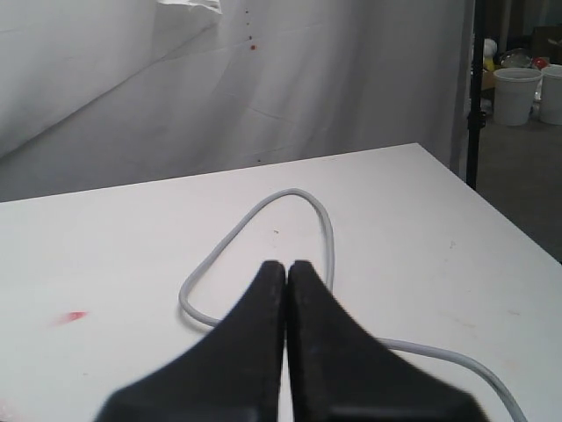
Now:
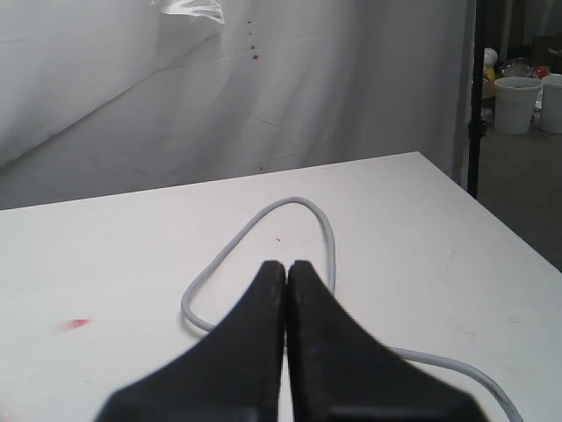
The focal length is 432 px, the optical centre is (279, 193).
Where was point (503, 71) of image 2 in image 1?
[503, 62]
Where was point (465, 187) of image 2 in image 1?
[465, 179]
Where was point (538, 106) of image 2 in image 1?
[537, 97]
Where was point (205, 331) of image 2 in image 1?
[204, 324]
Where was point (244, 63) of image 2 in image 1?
[242, 54]
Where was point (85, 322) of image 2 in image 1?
[82, 314]
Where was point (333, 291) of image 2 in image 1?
[331, 285]
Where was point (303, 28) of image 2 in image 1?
[301, 18]
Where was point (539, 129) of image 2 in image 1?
[538, 121]
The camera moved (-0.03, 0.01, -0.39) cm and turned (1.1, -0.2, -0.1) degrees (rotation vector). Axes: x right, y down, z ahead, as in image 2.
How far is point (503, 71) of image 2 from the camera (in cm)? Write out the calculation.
Same point in image 1: (503, 62)
Lens distortion: small
With the camera's turn undone = (503, 62) rotated by (-1.1, 0.2, 0.1) degrees = (504, 71)
Disparity in x = 504 − 503 = 1 px, too small to triangulate
Estimated depth ≈ 329.6 cm
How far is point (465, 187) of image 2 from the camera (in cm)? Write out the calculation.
Same point in image 1: (465, 179)
Lens distortion: small
With the camera's turn undone = (465, 179) rotated by (-1.1, 0.2, 0.1) degrees = (467, 188)
Disparity in x = 467 − 465 = 2 px, too small to triangulate
Estimated depth ≈ 109.5 cm
